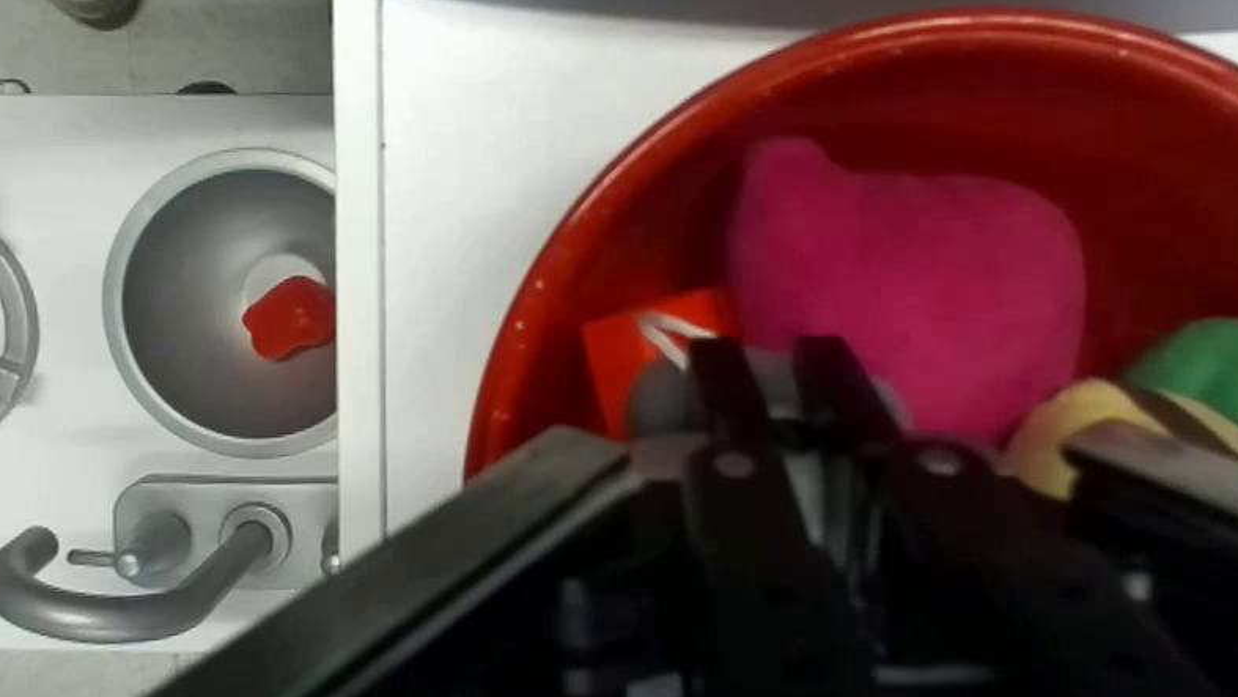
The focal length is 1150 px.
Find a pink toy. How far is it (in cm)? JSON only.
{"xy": [925, 265], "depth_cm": 18.5}
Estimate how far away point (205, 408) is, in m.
0.614
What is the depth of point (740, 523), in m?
0.112
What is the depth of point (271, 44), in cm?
103.4
